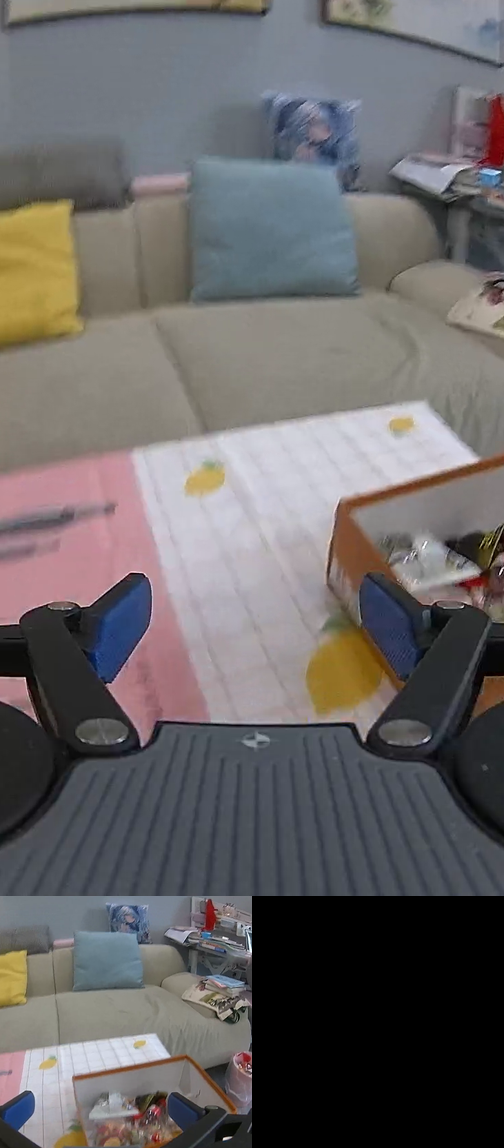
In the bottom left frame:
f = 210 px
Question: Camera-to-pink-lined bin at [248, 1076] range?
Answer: 87.2 centimeters.

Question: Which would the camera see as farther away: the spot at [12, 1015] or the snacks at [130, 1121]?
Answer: The spot at [12, 1015].

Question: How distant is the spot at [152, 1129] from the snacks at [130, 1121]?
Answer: 5.4 centimeters.

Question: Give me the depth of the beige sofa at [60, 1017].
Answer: 99.8 centimeters.

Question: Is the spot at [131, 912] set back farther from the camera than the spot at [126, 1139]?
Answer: Yes.

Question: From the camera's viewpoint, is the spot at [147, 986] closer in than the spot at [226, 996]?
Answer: No.

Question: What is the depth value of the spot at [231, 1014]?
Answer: 103.9 centimeters.

